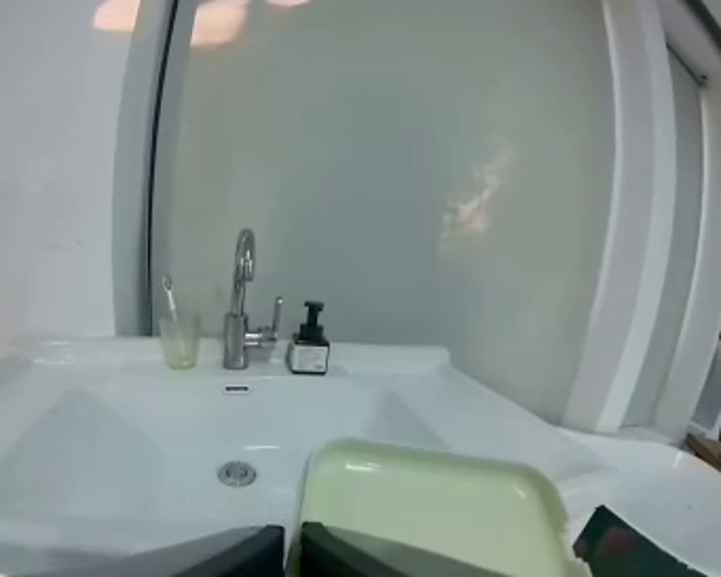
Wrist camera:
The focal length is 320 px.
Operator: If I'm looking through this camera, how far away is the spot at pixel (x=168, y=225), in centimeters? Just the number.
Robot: 69.3
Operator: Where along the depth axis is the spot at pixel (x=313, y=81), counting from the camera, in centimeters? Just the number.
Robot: 78.6
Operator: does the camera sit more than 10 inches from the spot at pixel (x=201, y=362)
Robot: yes
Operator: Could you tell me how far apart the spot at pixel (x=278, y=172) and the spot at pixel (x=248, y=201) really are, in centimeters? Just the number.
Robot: 10.2
